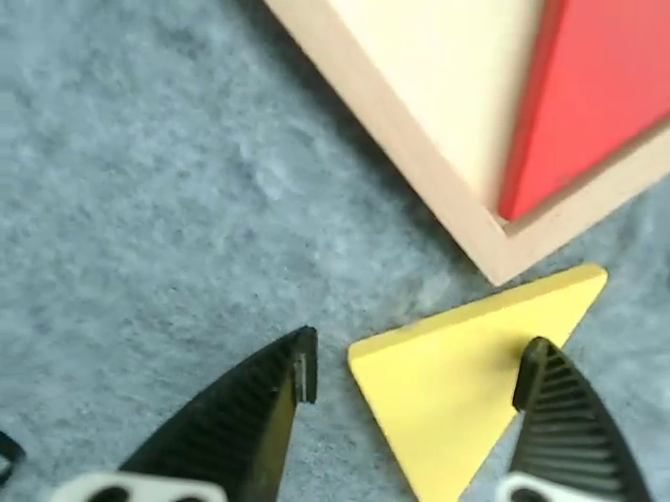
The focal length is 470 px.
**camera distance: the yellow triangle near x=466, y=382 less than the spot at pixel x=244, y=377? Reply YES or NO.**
NO

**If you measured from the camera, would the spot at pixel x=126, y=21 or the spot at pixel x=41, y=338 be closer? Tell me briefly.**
the spot at pixel x=126, y=21

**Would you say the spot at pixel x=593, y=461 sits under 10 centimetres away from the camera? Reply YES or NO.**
YES

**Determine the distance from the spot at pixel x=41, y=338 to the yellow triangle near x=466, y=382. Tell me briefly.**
Best guess: 11.9 centimetres.

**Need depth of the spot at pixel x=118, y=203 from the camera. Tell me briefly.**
Approximately 11.7 centimetres.

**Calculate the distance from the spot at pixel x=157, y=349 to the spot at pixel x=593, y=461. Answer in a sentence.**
My estimate is 11.0 centimetres.

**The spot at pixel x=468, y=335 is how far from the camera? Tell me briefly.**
Maybe 12.2 centimetres.

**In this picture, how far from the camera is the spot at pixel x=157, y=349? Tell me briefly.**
13.4 centimetres or so.

